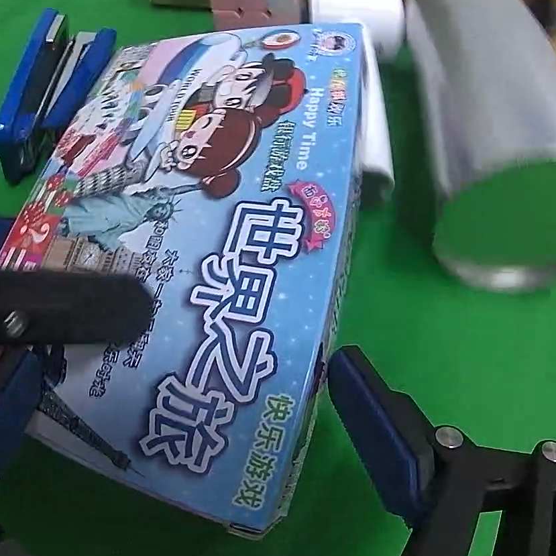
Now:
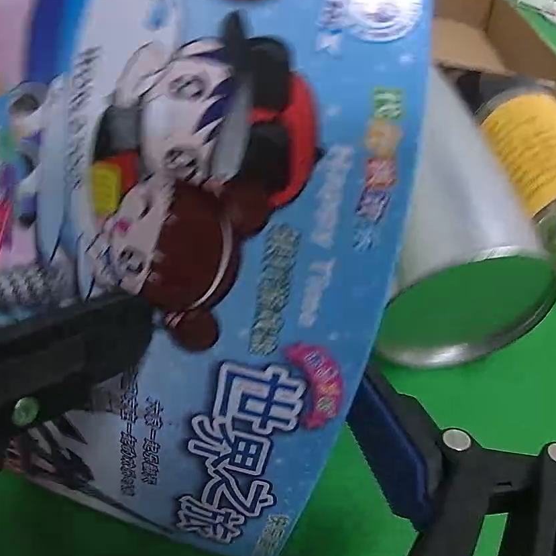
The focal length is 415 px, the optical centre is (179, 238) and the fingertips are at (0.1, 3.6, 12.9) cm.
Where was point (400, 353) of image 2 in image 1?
[459, 265]
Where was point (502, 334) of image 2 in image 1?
out of view
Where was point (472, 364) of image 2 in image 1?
[530, 297]
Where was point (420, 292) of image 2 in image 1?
[485, 191]
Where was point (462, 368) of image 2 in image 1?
[519, 300]
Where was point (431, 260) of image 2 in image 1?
[495, 151]
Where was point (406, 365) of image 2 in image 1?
[464, 283]
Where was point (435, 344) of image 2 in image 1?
[495, 264]
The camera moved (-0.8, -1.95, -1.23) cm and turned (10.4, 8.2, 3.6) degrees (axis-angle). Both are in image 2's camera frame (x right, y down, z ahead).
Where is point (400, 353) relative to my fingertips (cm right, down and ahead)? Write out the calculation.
Match in image 1: (459, 265)
Lens distortion: too large to triangulate
Depth: about 15.7 cm
Right of the camera: about 9.6 cm
Down from the camera: about 5.0 cm
From the fingertips = (right, down, depth) - fingertips = (9.6, 5.0, 15.7) - (0.1, 3.6, 12.9) = (9.5, 1.4, 2.8) cm
Between the fingers? no
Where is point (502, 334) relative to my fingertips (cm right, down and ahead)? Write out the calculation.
Match in image 1: out of view, so can't triangulate
Depth: about 14.3 cm
Right of the camera: about 14.8 cm
Down from the camera: about 4.4 cm
From the fingertips = (right, down, depth) - fingertips = (14.8, 4.4, 14.3) - (0.1, 3.6, 12.9) = (14.7, 0.8, 1.4) cm
Between the fingers? no
